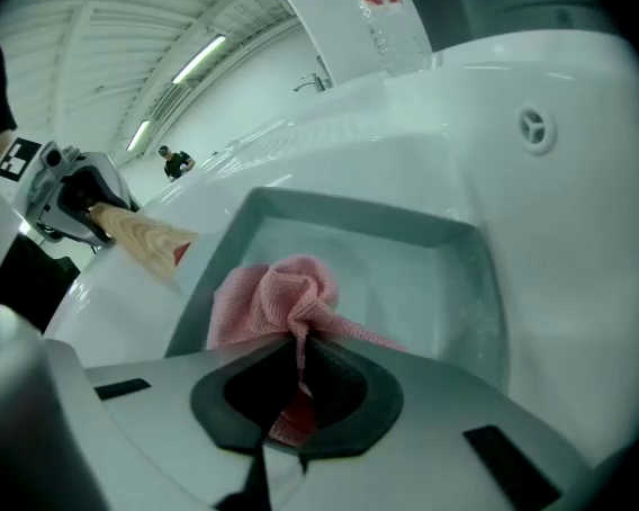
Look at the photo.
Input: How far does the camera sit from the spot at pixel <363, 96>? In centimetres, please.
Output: 22.9
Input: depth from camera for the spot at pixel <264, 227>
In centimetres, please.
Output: 15.3
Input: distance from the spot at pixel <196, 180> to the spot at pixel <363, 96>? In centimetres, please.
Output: 31.1
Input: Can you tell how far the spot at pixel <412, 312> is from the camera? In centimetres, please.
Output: 11.6
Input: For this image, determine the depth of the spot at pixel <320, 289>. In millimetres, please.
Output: 113
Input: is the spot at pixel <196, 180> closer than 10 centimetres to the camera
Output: No
